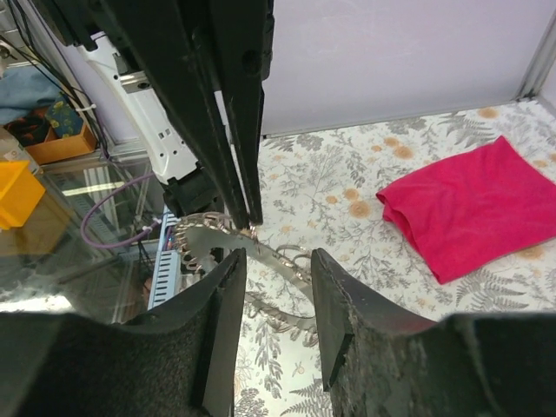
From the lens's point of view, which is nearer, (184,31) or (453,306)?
(184,31)

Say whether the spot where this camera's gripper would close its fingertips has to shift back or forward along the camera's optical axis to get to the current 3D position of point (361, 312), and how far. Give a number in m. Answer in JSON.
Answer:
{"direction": "back", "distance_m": 0.071}

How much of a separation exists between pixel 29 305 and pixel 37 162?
14.93 inches

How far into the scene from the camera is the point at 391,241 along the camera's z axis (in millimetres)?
561

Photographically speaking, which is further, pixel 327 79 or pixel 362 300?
pixel 327 79

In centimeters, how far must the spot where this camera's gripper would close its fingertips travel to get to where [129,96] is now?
36.0

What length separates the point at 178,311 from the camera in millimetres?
80

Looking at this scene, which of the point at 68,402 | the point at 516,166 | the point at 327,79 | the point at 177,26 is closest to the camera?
the point at 68,402

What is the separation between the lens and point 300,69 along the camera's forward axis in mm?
738

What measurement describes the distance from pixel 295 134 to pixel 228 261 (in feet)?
2.229

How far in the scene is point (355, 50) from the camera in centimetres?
71.5

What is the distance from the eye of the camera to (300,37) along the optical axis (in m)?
0.685

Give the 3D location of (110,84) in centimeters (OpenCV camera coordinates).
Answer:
(-20.4, -15.3, 40.4)

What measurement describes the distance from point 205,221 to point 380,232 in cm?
43.9

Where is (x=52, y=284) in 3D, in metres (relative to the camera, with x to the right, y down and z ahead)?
(-0.393, 0.124, 0.579)

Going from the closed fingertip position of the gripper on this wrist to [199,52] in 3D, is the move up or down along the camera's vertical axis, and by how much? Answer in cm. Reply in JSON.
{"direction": "up", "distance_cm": 7.6}

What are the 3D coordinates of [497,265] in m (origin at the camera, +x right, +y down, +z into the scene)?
(0.330, 0.081, 0.514)

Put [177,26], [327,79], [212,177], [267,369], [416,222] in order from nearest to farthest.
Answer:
1. [177,26]
2. [212,177]
3. [267,369]
4. [416,222]
5. [327,79]

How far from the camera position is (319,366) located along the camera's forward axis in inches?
17.65

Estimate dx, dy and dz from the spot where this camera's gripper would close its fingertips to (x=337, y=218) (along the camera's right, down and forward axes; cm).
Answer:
(10.1, -0.8, 45.6)

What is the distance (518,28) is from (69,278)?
100.8 cm

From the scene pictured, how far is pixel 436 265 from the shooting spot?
51.2 centimetres

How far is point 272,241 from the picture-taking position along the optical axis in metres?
0.589

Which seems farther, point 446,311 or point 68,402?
point 446,311

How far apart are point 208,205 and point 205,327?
49.6cm

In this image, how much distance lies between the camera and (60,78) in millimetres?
675

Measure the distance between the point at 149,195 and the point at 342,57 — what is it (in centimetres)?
49.9
